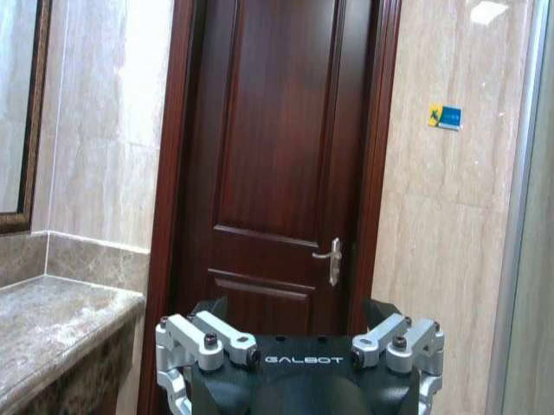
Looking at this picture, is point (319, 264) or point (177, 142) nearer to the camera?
point (177, 142)

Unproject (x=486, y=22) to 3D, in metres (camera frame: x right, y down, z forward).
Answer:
(0.776, -0.536, 1.065)

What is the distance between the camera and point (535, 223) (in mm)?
1036

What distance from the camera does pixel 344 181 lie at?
114.1 cm

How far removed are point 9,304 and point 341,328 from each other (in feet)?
3.44

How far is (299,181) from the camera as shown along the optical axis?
113.9cm

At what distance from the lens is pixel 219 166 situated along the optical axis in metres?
1.13

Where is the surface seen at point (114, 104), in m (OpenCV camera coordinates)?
(-0.625, -0.296, 1.029)

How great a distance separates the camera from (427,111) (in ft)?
3.47

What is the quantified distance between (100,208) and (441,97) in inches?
51.70

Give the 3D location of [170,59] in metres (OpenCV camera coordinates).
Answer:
(-0.409, -0.414, 1.014)

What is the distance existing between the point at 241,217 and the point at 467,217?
0.87m

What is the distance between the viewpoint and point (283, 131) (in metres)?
1.14

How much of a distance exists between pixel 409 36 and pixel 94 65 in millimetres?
1183

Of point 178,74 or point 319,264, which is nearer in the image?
point 178,74

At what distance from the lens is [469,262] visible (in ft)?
3.48

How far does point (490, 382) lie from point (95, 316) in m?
1.37

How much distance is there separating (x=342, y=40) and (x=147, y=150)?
0.83 meters

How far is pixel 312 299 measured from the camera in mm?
1135

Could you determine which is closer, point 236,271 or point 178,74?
point 178,74

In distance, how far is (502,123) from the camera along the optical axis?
1068 mm
